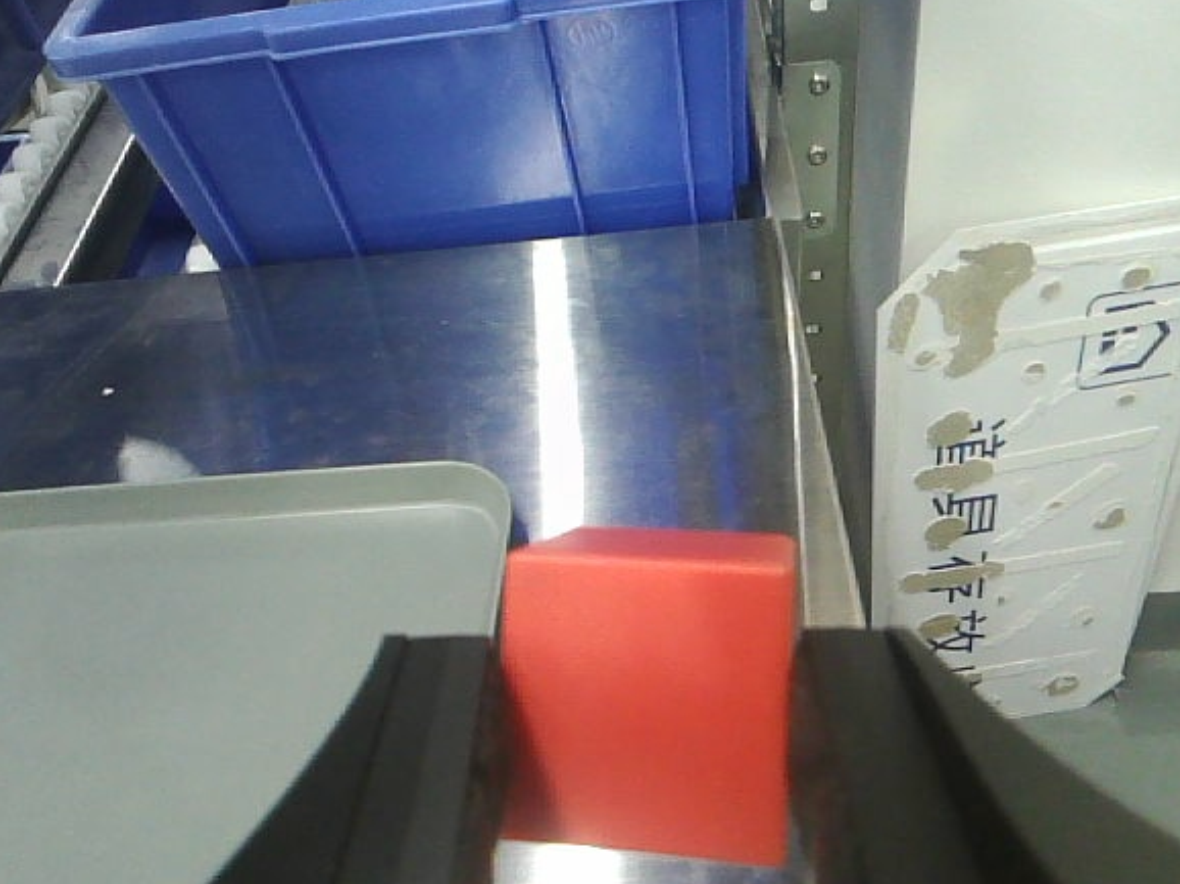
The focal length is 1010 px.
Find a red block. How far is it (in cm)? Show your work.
Position in the image: (648, 640)
Endpoints: (509, 689), (786, 700)
Span in the image = √((786 - 509)² + (700 - 689)²) = 277 px
True span ≈ 3.0 cm
Depth = focal length · true span / span in the image = 1010 · 3.0 / 277 = 10.9 cm
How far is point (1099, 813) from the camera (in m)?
0.076
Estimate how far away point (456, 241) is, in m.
0.621
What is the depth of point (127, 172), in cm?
73.0
